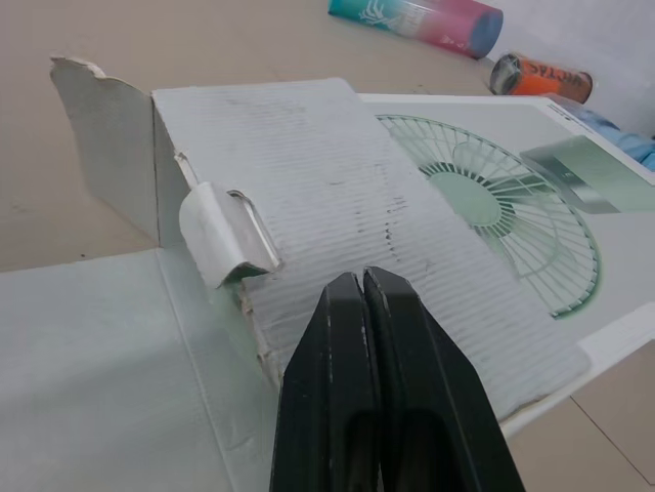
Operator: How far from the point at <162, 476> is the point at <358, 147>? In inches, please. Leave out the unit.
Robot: 5.4
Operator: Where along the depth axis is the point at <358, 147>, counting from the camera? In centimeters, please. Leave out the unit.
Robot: 15.2
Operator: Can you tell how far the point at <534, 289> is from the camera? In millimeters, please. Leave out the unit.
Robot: 128
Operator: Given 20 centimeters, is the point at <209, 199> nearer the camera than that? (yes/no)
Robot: yes
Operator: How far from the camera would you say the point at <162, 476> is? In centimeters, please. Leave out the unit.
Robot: 14.1
